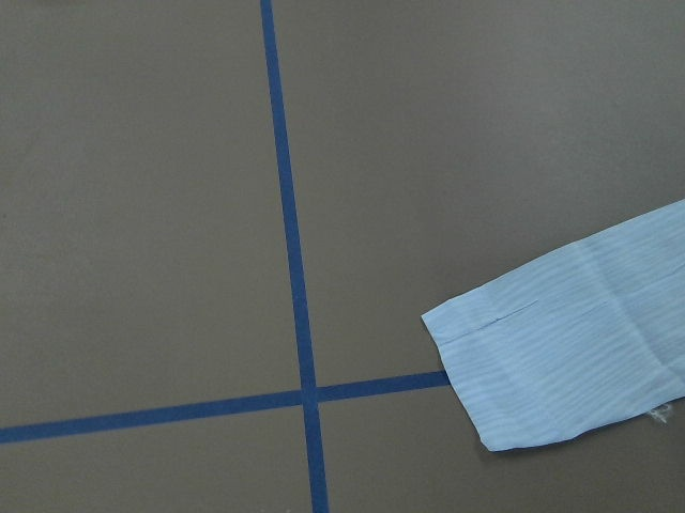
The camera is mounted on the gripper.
From the lens, the point at <644, 476> is about 31.6 centimeters away.
In the depth comparison of the point at <64, 239> and the point at <10, 473>, the closer one is the point at <10, 473>.
The point at <13, 275> has a depth from the camera of 35.5 centimeters.
The z-distance from the camera to the point at <523, 492> is 31.2 centimeters.
The Euclidean distance from the point at <10, 473> to the point at <69, 158> measures 22.8 centimeters.
